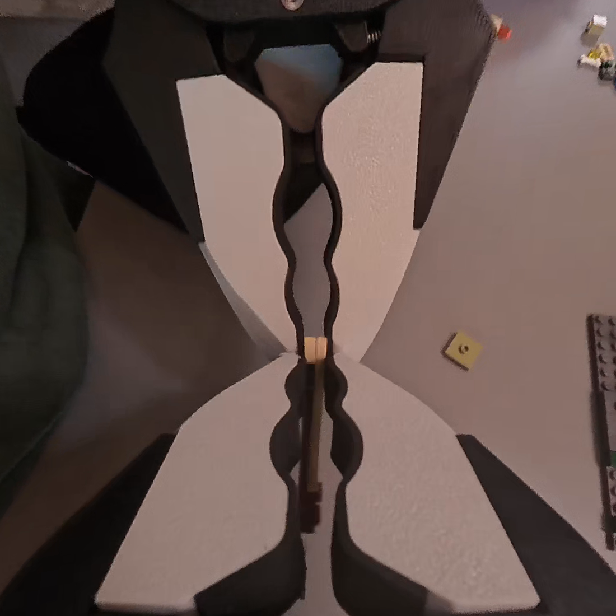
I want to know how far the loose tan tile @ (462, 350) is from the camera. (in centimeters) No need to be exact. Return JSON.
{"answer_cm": 24}

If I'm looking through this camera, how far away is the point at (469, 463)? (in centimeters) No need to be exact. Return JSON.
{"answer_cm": 8}

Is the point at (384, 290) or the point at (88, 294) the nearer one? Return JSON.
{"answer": "point at (384, 290)"}

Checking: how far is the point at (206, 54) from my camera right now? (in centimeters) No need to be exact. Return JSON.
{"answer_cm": 13}

